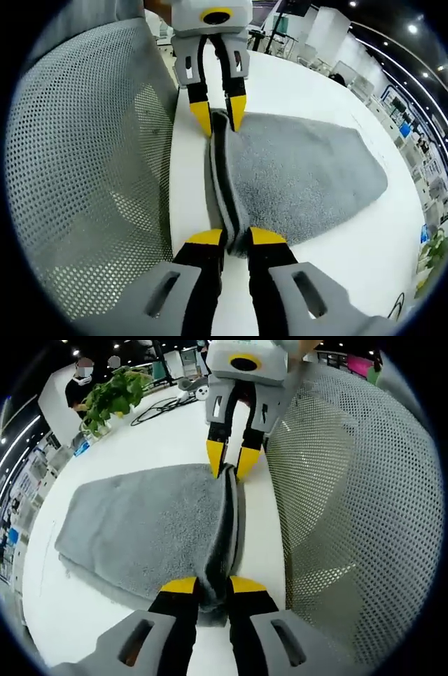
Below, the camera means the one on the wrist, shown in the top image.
How much larger is the depth of the spot at pixel column 307, row 188 than that of the spot at pixel column 314, row 220?
=> approx. 2.3 centimeters
From where the camera is, is the spot at pixel column 307, row 207 the more distant one compared to the towel at column 300, row 174? Answer yes or no.
=> no
If I'm looking through this camera, how far away is the spot at pixel column 313, row 87?
=> approx. 44.1 centimeters
Which is nearest the camera out of the spot at pixel column 245, row 268 and the spot at pixel column 170, row 184?
=> the spot at pixel column 245, row 268
Please tell me the depth of the spot at pixel column 237, row 217 as seen from the camera.
=> approx. 12.0 centimeters
